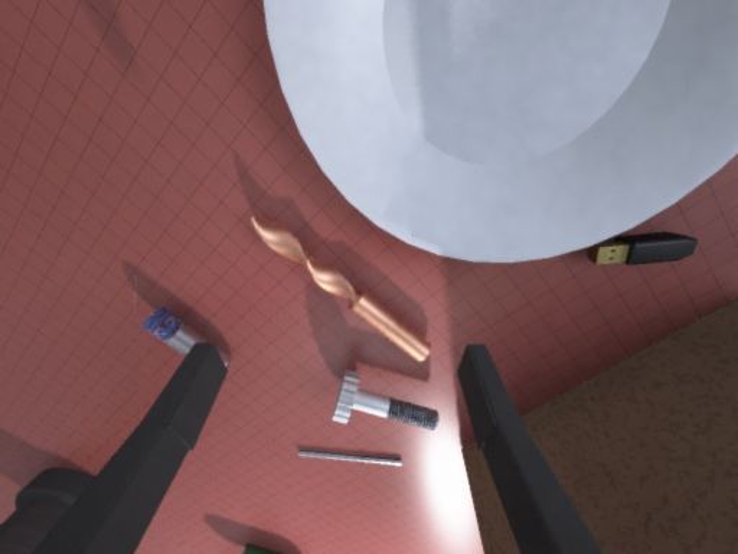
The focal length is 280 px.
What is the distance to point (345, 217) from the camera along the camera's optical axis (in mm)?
134

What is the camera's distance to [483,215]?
11.5 cm

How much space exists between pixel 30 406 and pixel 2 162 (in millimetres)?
196

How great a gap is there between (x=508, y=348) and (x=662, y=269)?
0.259 ft

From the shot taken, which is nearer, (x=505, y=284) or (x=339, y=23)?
(x=339, y=23)

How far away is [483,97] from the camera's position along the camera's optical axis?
0.106 m

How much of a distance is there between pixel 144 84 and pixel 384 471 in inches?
10.70

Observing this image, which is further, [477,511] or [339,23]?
[477,511]

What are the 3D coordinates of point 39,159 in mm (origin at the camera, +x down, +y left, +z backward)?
(-57, 160, -135)

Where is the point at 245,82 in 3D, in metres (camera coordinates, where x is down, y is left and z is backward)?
(-0.080, 0.051, -0.114)

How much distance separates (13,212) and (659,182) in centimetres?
29.9

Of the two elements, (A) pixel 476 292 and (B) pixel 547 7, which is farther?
(A) pixel 476 292

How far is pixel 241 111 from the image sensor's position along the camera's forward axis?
119 mm

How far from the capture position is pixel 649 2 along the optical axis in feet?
0.300

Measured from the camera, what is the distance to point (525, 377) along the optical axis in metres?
0.165

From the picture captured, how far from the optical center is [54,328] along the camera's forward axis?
0.593ft

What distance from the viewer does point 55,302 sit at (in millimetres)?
171
